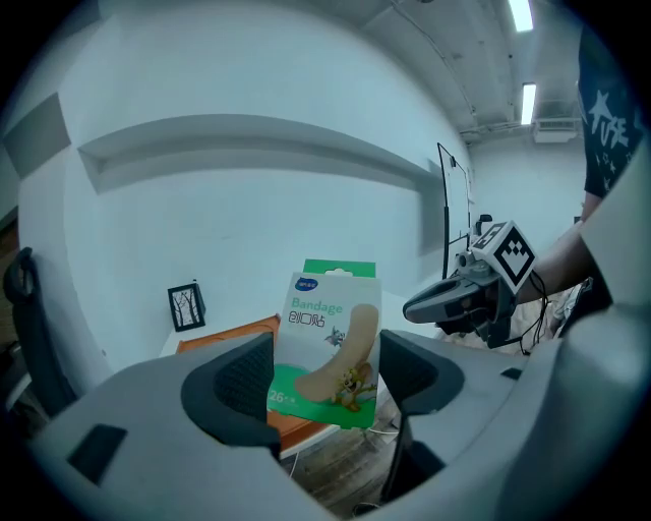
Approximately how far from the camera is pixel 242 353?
6.1cm

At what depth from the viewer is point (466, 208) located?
5.218 ft

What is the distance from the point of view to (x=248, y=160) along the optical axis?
1.959 feet

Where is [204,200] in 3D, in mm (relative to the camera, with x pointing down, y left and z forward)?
(-251, 517, 528)

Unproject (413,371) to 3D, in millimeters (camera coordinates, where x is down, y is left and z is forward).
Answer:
(52, -40, 56)

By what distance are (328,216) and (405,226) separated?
82.1 cm

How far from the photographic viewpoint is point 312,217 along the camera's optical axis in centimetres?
80.6

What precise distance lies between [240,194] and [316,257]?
19.48 inches

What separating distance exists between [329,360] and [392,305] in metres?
0.51

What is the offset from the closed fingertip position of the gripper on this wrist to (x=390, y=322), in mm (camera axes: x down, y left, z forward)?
(136, -184, 321)

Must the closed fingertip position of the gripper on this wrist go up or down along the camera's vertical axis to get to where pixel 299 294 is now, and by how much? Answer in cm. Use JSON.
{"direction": "up", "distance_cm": 3.0}

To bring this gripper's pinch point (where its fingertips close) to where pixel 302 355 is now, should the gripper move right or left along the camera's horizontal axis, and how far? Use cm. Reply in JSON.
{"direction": "left", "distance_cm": 2.3}

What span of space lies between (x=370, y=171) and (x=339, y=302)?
1.17 metres

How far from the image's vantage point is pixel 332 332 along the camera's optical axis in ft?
0.30

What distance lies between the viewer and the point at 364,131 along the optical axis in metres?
0.72

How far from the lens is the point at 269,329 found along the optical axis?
33.6 centimetres

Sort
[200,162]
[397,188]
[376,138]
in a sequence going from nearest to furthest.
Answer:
[200,162] → [376,138] → [397,188]

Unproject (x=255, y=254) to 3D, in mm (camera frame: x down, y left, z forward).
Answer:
(-24, 329, 673)

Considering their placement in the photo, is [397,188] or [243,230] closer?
[243,230]

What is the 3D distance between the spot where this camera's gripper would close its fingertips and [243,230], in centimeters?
67.3

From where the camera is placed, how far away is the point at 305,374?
0.08 m

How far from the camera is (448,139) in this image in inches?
61.06

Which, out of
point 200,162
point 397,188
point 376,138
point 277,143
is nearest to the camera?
point 200,162

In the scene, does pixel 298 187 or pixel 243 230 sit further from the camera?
pixel 298 187

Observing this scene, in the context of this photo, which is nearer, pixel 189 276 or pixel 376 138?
pixel 189 276

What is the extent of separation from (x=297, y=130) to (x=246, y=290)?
2.609 ft
